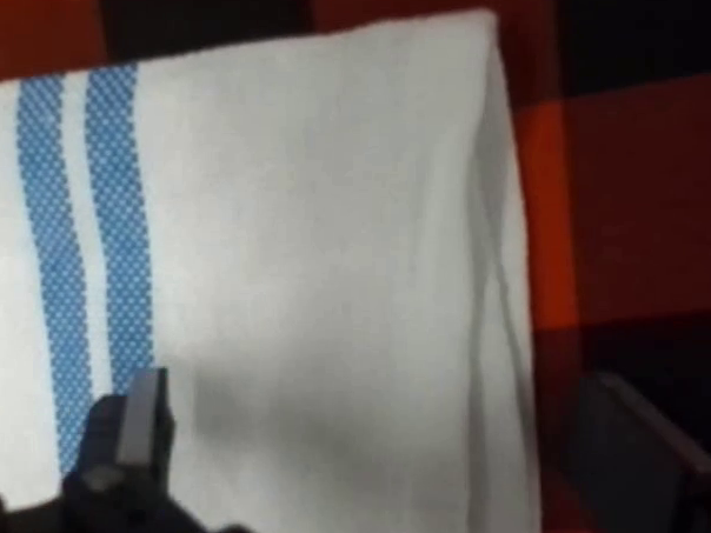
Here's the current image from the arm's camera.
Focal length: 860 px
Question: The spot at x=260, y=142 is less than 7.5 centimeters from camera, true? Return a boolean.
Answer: False

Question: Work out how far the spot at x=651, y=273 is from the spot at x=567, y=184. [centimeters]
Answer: That's roughly 2 centimeters.

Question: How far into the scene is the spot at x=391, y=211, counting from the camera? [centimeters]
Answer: 17 centimeters, roughly.

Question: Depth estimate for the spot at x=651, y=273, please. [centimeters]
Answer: It's 17 centimeters away.

